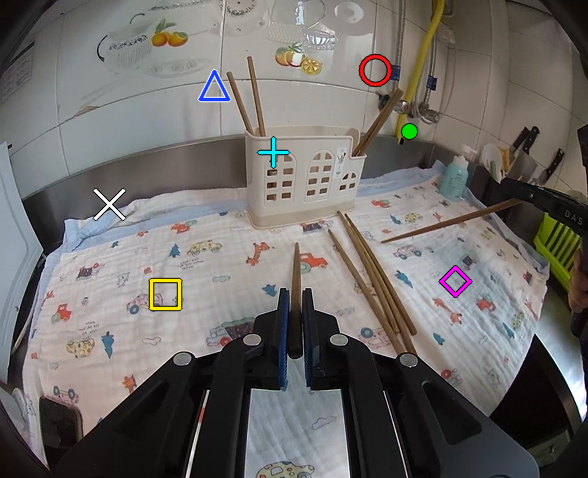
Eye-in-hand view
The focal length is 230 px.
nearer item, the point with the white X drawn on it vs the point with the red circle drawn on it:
the point with the white X drawn on it
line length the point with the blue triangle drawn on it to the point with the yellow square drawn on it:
342 millimeters
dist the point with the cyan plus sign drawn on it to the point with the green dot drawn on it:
496 millimeters
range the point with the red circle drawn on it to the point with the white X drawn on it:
636 millimeters
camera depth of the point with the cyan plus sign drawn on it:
275 millimeters
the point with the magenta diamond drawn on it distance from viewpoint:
278 millimeters
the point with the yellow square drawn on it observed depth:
230 millimeters
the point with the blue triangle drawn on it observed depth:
311 millimeters
